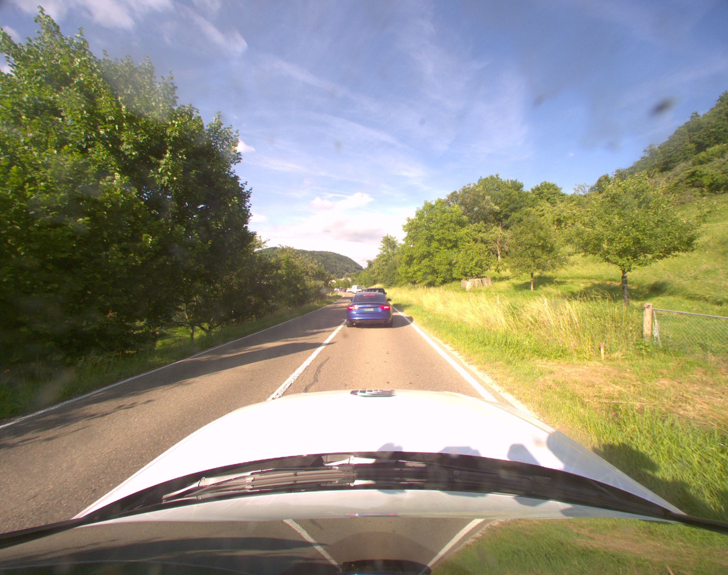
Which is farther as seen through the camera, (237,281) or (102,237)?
(237,281)

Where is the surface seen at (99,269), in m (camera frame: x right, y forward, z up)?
(-5.73, 5.79, 0.35)

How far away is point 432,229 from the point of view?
116 feet

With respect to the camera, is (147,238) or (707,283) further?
(707,283)

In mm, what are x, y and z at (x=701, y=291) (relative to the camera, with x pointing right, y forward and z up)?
(12454, 10201, -209)

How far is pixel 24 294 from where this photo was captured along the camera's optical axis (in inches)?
185

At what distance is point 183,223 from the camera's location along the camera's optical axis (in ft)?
27.3

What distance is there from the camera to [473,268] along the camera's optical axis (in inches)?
1024

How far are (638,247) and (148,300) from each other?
1541 cm

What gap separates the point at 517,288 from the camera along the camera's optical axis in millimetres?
20429

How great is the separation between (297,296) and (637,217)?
21.7 meters

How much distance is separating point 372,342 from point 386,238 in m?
62.3

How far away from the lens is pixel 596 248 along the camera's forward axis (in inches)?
386

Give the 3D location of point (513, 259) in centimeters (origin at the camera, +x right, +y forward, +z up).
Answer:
(1002, 1891, 185)

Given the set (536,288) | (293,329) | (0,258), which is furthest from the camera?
(536,288)

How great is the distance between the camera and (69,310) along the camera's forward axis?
5.47 meters

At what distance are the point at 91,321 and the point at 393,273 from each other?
5664 centimetres

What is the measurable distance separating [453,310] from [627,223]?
681 centimetres

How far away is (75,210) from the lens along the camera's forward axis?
18.5ft

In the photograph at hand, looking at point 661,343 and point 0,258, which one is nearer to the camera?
point 0,258

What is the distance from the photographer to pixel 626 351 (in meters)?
5.84

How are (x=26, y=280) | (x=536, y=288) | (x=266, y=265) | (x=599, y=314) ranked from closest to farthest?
(x=26, y=280)
(x=599, y=314)
(x=266, y=265)
(x=536, y=288)

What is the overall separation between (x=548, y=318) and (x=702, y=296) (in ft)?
28.3
